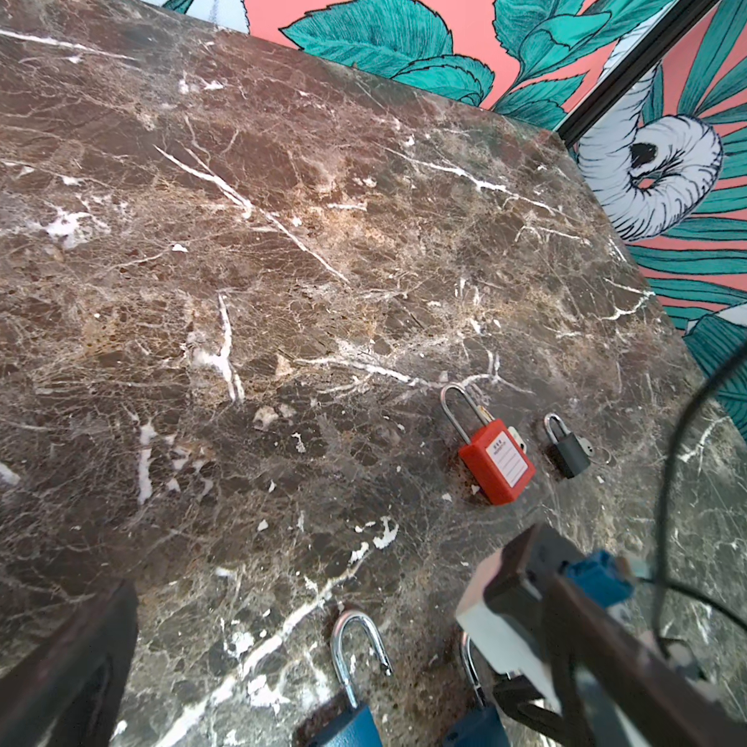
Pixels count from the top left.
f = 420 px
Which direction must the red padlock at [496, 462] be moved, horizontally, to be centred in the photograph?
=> left
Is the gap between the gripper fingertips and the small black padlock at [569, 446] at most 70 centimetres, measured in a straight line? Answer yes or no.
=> yes
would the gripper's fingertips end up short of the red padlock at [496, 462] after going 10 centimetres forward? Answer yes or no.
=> yes
